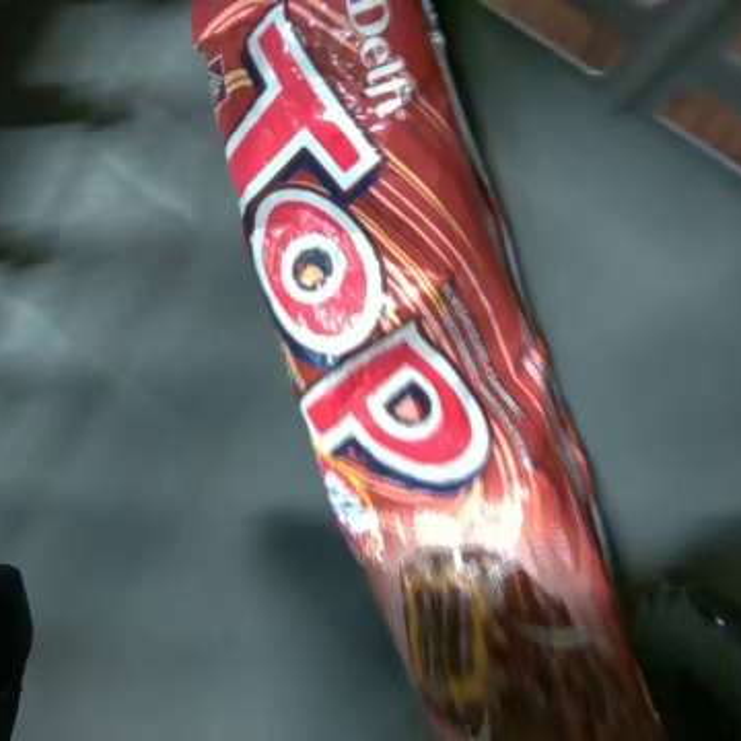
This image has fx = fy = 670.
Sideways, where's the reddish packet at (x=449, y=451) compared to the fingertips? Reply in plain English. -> The lateral shift required before the jaws line up with the reddish packet at (x=449, y=451) is 2.3 centimetres right.
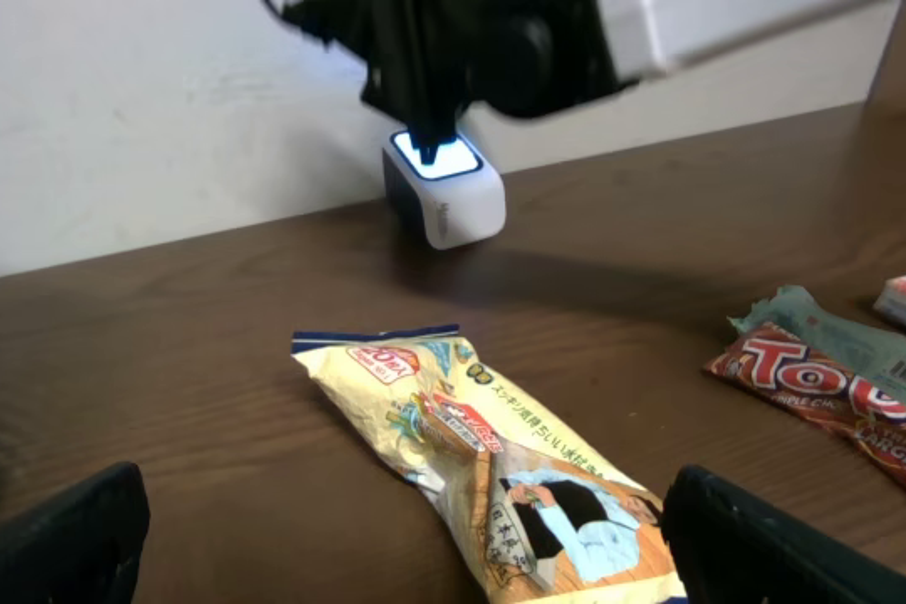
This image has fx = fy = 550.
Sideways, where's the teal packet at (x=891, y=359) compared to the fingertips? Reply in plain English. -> The lateral shift required before the jaws line up with the teal packet at (x=891, y=359) is 26.8 centimetres right.
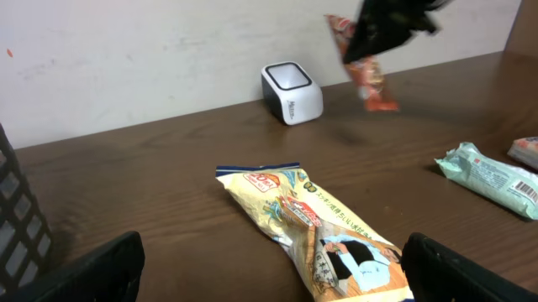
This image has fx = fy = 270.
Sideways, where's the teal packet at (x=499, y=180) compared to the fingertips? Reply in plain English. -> The lateral shift required before the jaws line up with the teal packet at (x=499, y=180) is 25.8 centimetres right.
